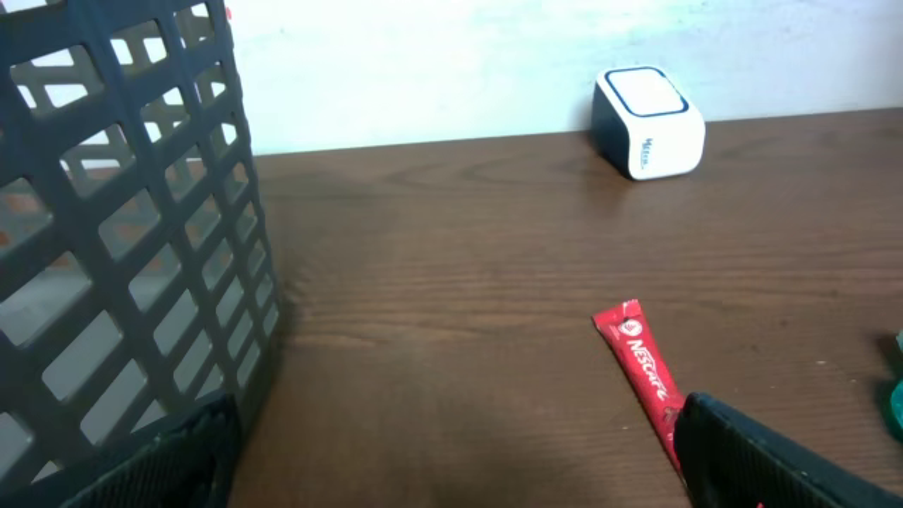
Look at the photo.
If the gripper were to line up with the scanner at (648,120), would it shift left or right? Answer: right
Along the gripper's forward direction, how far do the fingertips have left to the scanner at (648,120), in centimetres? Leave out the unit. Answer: 39.9
